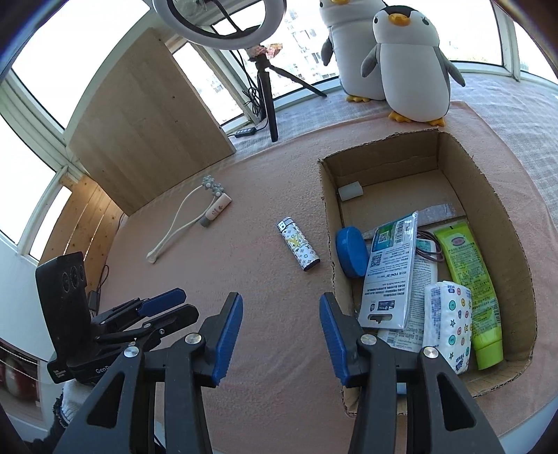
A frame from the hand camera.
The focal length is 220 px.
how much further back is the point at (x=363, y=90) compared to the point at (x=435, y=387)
Around 29.6 cm.

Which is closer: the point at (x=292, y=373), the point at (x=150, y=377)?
The point at (x=150, y=377).

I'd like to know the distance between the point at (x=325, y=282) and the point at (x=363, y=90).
Around 39.4 cm.

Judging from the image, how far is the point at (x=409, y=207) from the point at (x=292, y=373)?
Around 22.9 cm.

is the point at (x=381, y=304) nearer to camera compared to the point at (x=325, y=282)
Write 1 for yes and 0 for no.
1

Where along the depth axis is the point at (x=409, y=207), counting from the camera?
Around 21.9 cm.

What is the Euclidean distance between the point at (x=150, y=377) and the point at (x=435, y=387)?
Around 10.4 cm.

